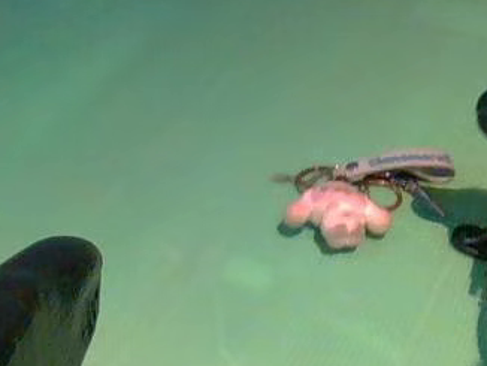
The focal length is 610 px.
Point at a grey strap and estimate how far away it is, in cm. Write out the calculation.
Position in the image: (407, 163)
Edges: (339, 165), (453, 165)
Apparent size = 453 - 339 = 114 px
Real size ~ 6.1 cm
Depth = focal length * real size / apparent size = 610 * 6.1 / 114 = 32.6 cm
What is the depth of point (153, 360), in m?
0.27
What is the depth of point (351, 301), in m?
0.29
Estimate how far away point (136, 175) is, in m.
0.35
